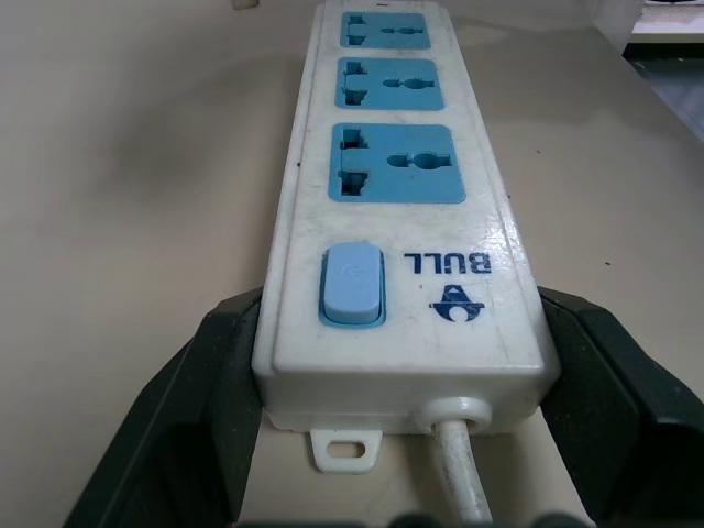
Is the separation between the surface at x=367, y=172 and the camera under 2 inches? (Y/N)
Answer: N
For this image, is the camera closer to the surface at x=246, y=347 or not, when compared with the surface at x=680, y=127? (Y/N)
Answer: Y
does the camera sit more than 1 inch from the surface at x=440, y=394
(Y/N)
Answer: Y
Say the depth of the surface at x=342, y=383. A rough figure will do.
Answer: around 3 inches
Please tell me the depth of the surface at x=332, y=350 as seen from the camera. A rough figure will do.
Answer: around 3 inches
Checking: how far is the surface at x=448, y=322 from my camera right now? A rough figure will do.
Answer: around 3 inches
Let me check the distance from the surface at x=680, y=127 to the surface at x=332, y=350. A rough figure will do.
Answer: around 7 inches
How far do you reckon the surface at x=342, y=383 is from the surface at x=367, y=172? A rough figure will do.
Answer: around 2 inches
